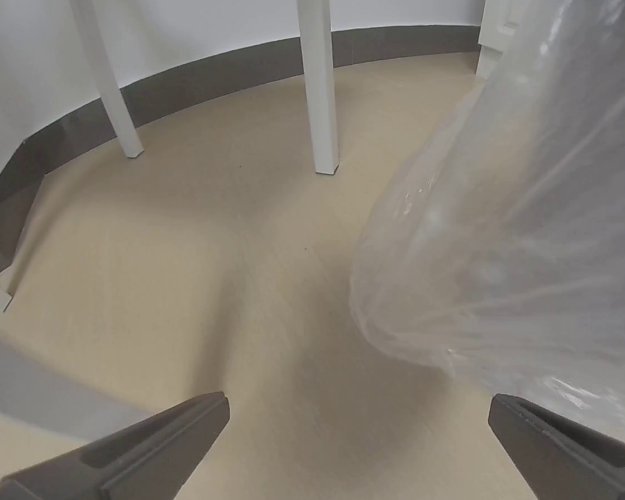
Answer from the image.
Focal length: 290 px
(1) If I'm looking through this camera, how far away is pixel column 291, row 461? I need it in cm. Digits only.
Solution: 17.6
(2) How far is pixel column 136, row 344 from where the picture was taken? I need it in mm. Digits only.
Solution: 248
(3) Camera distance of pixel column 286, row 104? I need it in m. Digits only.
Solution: 0.539
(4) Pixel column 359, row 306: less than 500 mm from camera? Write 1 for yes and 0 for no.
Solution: 1
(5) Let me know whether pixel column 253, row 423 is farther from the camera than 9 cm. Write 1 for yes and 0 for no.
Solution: 1
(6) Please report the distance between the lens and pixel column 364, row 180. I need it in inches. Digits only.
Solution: 14.2
